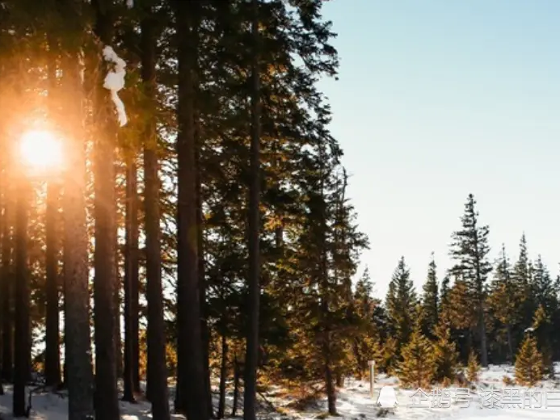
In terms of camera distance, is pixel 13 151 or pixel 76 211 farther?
pixel 13 151

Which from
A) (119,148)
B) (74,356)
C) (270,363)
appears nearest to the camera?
(74,356)

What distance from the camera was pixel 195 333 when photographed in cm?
1330

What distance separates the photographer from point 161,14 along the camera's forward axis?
12.3 meters

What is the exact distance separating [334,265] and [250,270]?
9.22m

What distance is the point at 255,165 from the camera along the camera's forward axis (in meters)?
17.0

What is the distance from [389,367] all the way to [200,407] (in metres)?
44.7

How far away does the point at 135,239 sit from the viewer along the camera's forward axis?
20912mm

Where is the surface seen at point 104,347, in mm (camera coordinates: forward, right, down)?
(9899, -2666, 2095)

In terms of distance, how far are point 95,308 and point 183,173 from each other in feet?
13.9

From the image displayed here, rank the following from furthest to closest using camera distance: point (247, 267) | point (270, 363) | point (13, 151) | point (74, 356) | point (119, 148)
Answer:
point (270, 363) → point (247, 267) → point (13, 151) → point (119, 148) → point (74, 356)

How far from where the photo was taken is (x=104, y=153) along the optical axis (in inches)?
398

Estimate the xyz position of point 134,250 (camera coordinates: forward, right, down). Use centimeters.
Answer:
(2008, -449, 126)

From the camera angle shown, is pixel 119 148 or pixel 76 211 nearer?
pixel 76 211

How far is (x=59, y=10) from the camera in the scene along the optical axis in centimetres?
876

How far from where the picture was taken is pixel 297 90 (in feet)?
61.0

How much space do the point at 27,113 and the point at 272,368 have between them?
544 inches

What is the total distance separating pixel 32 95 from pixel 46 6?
5447 mm

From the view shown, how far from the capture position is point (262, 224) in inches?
797

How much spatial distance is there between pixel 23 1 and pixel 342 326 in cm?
1861

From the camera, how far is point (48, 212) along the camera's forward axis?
17.1 metres

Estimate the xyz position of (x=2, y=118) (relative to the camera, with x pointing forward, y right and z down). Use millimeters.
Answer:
(15487, -6598, -2183)

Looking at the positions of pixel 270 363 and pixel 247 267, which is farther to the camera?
pixel 270 363
